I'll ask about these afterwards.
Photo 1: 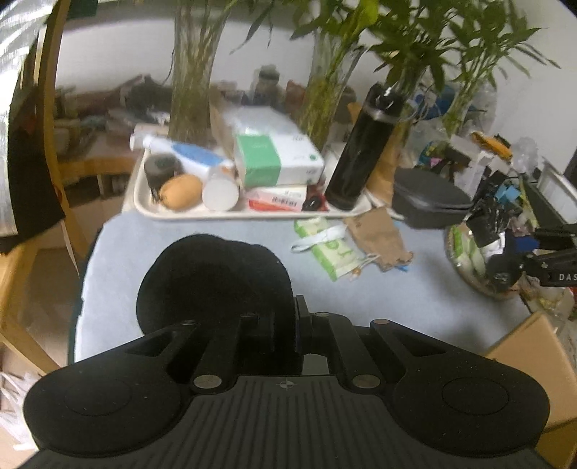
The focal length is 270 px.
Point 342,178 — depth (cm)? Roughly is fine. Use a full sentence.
The camera depth at point 342,178 is 46 cm.
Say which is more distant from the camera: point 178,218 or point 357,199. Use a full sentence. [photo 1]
Measured from the camera, the farther of point 178,218 and point 357,199 is point 357,199.
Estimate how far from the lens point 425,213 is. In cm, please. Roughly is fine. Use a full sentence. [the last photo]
The depth of point 425,213 is 47 cm.
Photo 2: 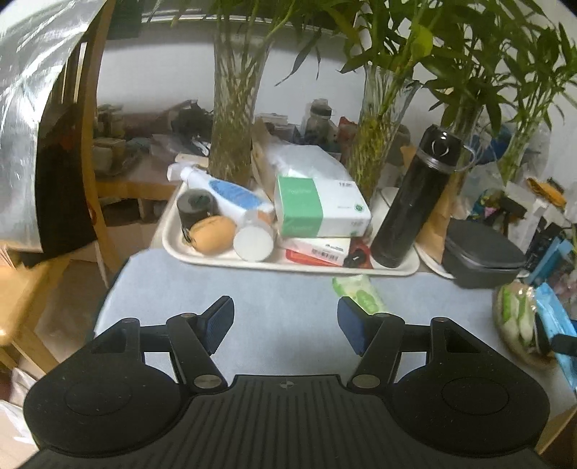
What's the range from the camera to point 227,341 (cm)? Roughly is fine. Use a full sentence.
The distance from the camera to point 227,341 is 28 cm.
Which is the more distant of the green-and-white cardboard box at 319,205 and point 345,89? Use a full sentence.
Of the green-and-white cardboard box at 319,205 and point 345,89, the one sitting further away is point 345,89.
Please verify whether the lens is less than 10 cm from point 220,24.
No
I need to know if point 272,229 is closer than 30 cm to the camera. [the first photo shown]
No
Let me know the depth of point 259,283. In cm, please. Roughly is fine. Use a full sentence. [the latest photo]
The camera depth at point 259,283 is 35 cm.
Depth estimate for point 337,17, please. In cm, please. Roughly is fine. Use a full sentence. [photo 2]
As far as I can tell, point 337,17 is 31 cm from the camera.
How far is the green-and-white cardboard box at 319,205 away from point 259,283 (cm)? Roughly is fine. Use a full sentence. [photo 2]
Measured in 3D, the distance from the green-and-white cardboard box at 319,205 to point 259,283 is 14 cm.
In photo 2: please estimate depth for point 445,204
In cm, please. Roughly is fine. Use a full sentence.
Point 445,204 sits 39 cm from the camera.
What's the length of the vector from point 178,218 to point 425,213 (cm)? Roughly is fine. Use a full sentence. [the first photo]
The straight-line distance between point 178,218 and point 425,213 is 44 cm.
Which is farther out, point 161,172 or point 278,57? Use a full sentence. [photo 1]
Between point 278,57 and point 161,172, the one that lies farther from the camera is point 278,57.
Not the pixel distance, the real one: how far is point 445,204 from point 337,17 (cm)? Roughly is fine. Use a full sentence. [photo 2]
The actual distance between point 445,204 and point 337,17 is close to 36 cm.
